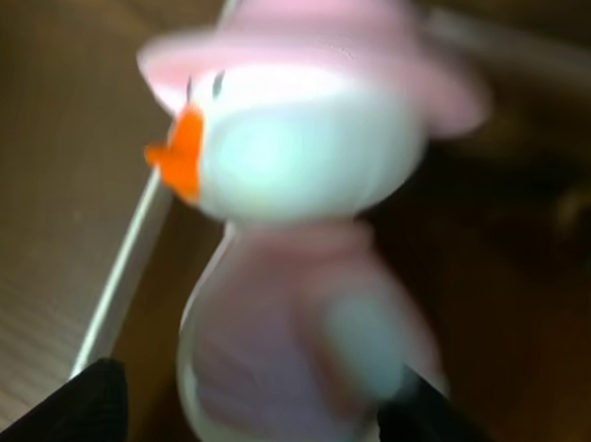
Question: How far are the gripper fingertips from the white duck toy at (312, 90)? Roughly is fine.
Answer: Roughly 6 cm

